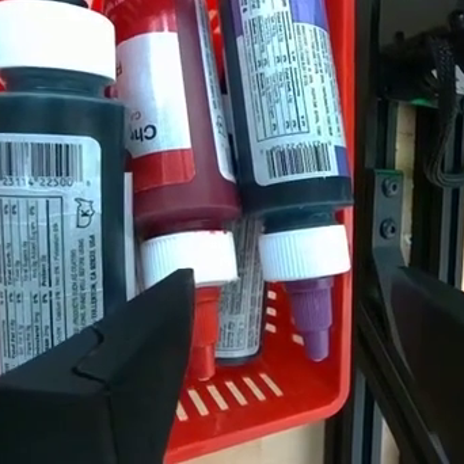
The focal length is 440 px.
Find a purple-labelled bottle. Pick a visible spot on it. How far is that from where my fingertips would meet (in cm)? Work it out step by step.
Where the fingertips would meet: pixel (306, 292), depth ≈ 10.9 cm
Purple-labelled bottle: pixel (281, 72), depth ≈ 12.7 cm
Ahead = object depth - fingertip depth = 12.7 - 10.9 = 1.8 cm
Right of the fingertips ≈ -0.5 cm
Down from the fingertips ≈ -6.0 cm
Distance = √(ahead² + right² + down²) = √(1.8² + (-0.5)² + (-6.0)²) = 6.3 cm
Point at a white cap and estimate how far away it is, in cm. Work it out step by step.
Location: (305, 254)
Edge pixels: (260, 259), (348, 248)
Span in pixels = √((348 - 260)² + (259 - 248)²) = 89 px
Physical span ≈ 2.7 cm
Depth = focal length × physical span / span in pixels = 440 × 2.7 / 89 = 13.3 cm
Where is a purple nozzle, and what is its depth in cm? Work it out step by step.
Location: (308, 292)
Edge pixels: (293, 322), (331, 318)
Span in pixels = √((331 - 293)² + (322 - 318)²) = 38 px
Physical span ≈ 1.2 cm
Depth = focal length × physical span / span in pixels = 440 × 1.2 / 38 = 13.9 cm
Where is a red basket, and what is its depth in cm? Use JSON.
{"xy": [266, 396], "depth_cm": 15.3}
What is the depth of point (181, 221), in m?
0.116
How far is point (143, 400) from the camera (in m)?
0.071
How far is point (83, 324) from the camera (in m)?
0.100
